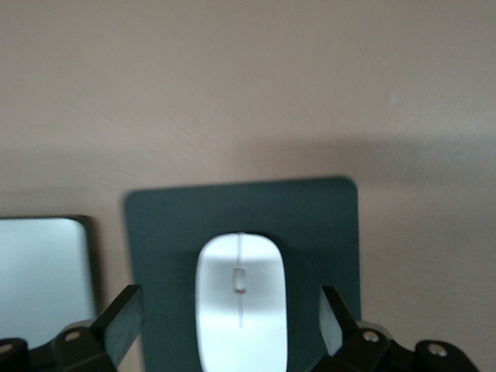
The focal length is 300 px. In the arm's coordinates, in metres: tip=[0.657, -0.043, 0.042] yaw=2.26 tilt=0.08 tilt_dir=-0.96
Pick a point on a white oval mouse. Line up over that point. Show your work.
White oval mouse: at (239, 309)
Where the gripper would land: (238, 280)
Gap right in the picture ≈ 0.000 m
Gap up in the picture ≈ -0.020 m
Picture right, in the arm's axes = (cos(yaw), sin(yaw)) = (cos(2.26), sin(2.26)) = (-0.636, 0.772)
Picture up, in the arm's axes = (-sin(yaw), cos(yaw)) = (-0.772, -0.636)
Move = gap right × picture right + gap up × picture up = 0.000 × (-0.636, 0.772) + (-0.020) × (-0.772, -0.636) = (0.015, 0.013) m
Goal = tip + move = (0.657, -0.043) + (0.015, 0.013) = (0.672, -0.030) m
Length of the move = √(0.015² + 0.013²) = 0.01985 m
Lined up before the move (within 0.02 m)? 0.01985 < 0.02, so yes
